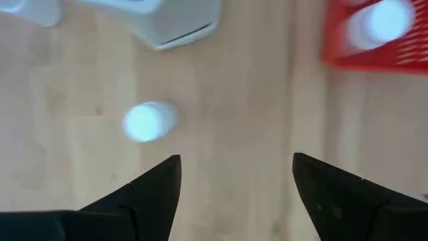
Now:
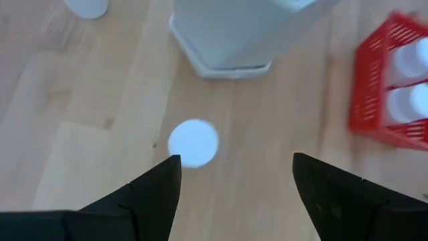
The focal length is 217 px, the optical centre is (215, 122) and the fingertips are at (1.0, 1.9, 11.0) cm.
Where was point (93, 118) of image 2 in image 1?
[86, 109]
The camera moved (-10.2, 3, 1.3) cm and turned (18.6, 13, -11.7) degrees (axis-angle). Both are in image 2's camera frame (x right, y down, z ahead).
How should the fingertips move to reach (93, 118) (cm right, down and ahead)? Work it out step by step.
Match in image 1: (86, 109)
Lens distortion: small
With the camera's turn undone = (86, 109) rotated by (-18.6, -13, 11.7) degrees = (4, 147)
Disparity in x = 4 − 93 = -89 px
Pixels from centre = 4 − 215 = -211 px
Depth = (focal length × move right − pixels from centre × move ahead) / disparity = (217 × (-10.2) − (-211) × 1.3) / (-89) = (-2213.4 − (-274.3)) / (-89) = -1939.1 / (-89) = 21.8 cm
Right of the camera ≈ -12.4 cm
Down from the camera ≈ -0.5 cm
From the fingertips = (right, down, depth) − fingertips = (-12.4, -0.5, 21.8) − (1.0, 1.9, 11.0) = (-13.4, -2.4, 10.8) cm
Between the fingers? no
